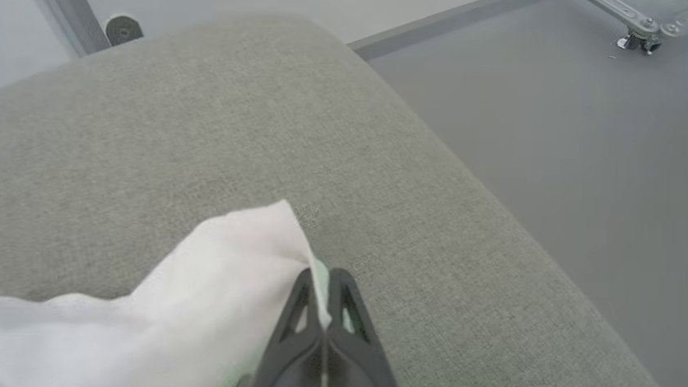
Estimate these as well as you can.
which of the spot at pixel (x=248, y=163) and the spot at pixel (x=467, y=77) does the camera see from farther away -> the spot at pixel (x=467, y=77)
which of the spot at pixel (x=439, y=179) and the spot at pixel (x=109, y=221) does the camera see from farther away -> the spot at pixel (x=439, y=179)
which of the spot at pixel (x=448, y=62) and the spot at pixel (x=591, y=328) does the camera see from farther away -> the spot at pixel (x=448, y=62)
Camera-to-spot at pixel (x=293, y=64) range? -> 0.303 m
what is distance between the spot at pixel (x=591, y=328) and the spot at pixel (x=448, y=62) -> 0.748 m
